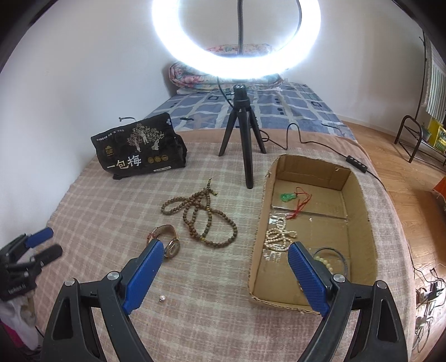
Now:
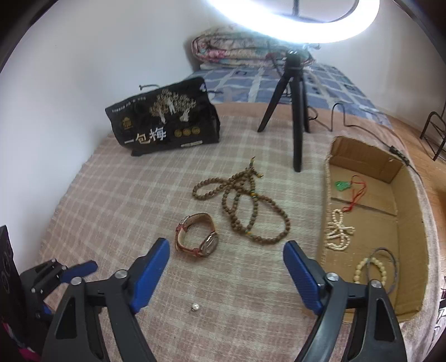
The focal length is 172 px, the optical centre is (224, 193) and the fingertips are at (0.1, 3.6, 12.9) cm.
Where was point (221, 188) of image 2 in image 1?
[183, 205]
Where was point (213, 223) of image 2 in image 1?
[176, 232]
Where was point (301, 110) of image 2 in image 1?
[249, 136]
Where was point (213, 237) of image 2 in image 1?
[175, 242]
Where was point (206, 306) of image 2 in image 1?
[170, 297]
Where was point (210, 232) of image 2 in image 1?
[172, 239]
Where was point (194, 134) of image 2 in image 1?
[163, 161]
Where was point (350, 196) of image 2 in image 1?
[295, 205]
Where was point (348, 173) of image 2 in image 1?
[295, 185]
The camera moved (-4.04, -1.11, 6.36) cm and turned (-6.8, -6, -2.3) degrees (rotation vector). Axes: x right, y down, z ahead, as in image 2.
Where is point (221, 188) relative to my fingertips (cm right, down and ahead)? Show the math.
Match in image 1: (183, 205)
Lens distortion: too large to triangulate
Depth: about 26.9 cm
Right of the camera = (x - centre x) * depth / focal length = (221 - 224) * 26.9 / 172 = -0.5 cm
Down from the camera = (y - centre y) * depth / focal length = (188 - 193) * 26.9 / 172 = -0.8 cm
Offset = (right, down, depth) - fingertips = (-0.5, -0.8, 26.9) - (0.1, 3.6, 12.9) = (-0.6, -4.4, 14.0) cm
Is that point where the fingertips would close? no
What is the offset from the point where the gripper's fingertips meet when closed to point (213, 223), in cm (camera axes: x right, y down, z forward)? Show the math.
Match in image 1: (176, 232)
Lens distortion: too large to triangulate
Depth: about 22.6 cm
Right of the camera = (x - centre x) * depth / focal length = (213 - 224) * 22.6 / 172 = -1.4 cm
Down from the camera = (y - centre y) * depth / focal length = (223 - 193) * 22.6 / 172 = 3.9 cm
Offset = (right, down, depth) - fingertips = (-1.4, 3.9, 22.6) - (0.1, 3.6, 12.9) = (-1.5, 0.3, 9.7) cm
Is that point where the fingertips would close? no
